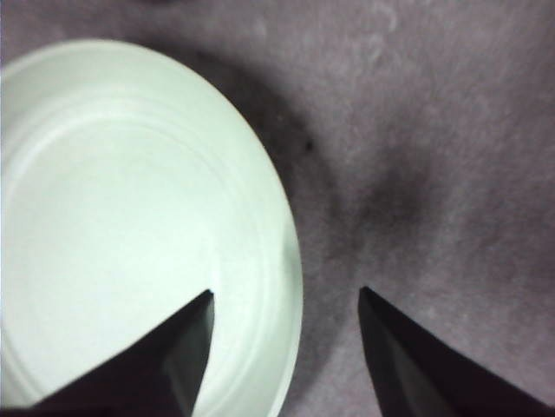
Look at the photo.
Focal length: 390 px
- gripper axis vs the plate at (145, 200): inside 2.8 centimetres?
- No
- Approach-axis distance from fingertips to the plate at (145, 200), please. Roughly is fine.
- 7 centimetres
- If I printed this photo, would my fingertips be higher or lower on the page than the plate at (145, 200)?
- Lower
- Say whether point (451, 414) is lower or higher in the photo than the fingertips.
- Lower
